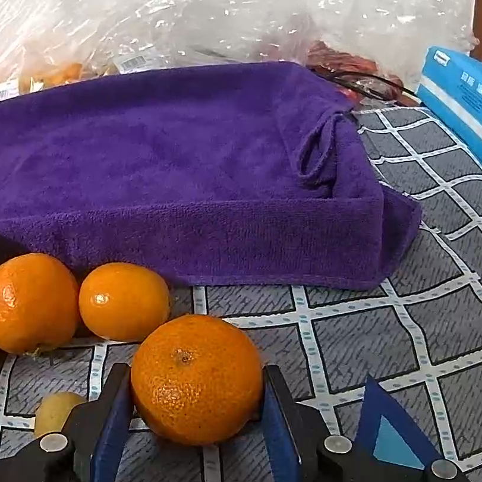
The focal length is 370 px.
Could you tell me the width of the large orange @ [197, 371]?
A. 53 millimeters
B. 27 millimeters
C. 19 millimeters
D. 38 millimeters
D
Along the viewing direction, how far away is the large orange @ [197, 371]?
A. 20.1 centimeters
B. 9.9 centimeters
B
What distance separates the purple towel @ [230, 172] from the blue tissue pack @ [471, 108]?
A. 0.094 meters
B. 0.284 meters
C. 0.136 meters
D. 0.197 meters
D
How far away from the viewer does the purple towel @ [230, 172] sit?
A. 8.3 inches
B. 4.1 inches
A
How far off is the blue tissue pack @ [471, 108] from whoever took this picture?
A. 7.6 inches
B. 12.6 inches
A
